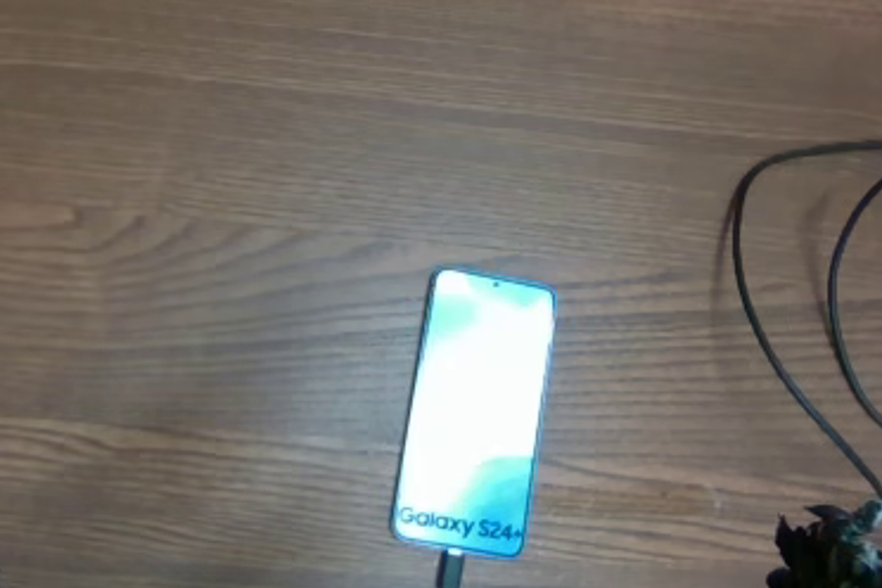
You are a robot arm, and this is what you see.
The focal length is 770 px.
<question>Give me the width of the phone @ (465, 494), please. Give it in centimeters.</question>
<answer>7.4 centimeters.</answer>
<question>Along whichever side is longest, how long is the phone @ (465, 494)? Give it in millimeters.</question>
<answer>157 millimeters.</answer>
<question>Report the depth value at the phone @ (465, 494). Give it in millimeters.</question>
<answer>433 millimeters.</answer>
